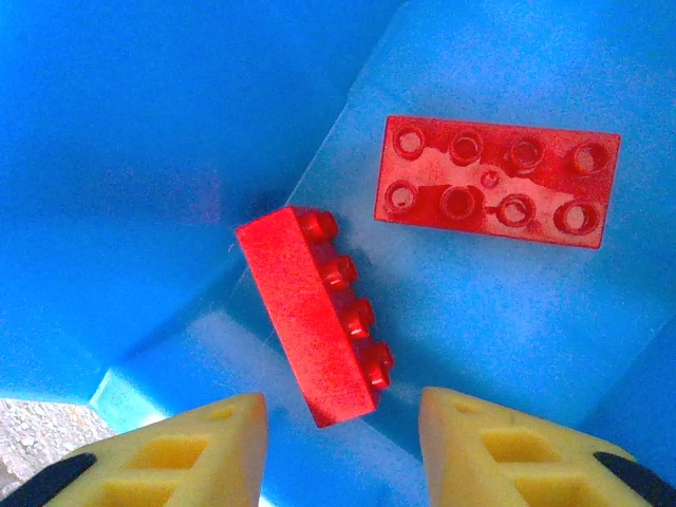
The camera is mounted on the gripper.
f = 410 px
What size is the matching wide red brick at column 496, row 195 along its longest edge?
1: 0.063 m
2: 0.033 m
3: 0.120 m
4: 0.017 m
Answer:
1
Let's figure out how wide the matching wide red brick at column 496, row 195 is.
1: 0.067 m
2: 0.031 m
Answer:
2
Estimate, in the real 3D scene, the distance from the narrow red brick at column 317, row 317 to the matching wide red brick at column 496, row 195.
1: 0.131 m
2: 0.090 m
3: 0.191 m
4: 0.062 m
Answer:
4
